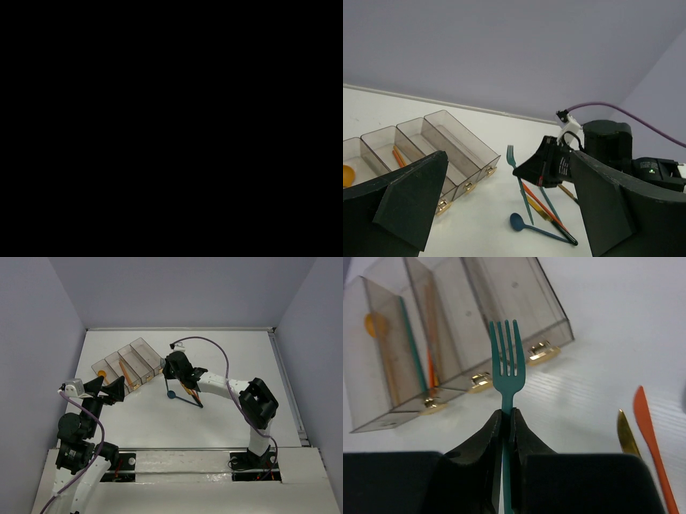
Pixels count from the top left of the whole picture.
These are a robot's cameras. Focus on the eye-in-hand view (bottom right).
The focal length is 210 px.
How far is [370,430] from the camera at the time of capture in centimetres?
30.2

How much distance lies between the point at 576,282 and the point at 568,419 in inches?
6.85

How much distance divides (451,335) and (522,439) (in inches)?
10.72

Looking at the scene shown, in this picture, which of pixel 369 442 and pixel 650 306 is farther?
pixel 369 442

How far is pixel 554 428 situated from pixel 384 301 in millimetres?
335

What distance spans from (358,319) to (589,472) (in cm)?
46.4

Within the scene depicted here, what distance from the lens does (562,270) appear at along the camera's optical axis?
0.28 meters

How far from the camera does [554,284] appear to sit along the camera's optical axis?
0.911 ft

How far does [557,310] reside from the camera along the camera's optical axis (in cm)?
27.0

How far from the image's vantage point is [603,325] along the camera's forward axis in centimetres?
25.0

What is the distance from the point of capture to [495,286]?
1.006ft

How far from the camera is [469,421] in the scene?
0.974ft

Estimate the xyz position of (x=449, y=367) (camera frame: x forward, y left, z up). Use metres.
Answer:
(0.301, 0.094, 0.028)

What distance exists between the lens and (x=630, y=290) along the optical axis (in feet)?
0.80

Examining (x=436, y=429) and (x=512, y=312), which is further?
(x=436, y=429)

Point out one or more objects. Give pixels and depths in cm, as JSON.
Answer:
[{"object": "teal fork", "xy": [503, 361], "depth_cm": 14.4}, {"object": "orange knife", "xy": [647, 433], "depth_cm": 21.9}]

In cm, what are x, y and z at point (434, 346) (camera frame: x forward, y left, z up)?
(29.0, 11.1, 5.6)

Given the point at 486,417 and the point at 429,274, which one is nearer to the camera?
the point at 486,417
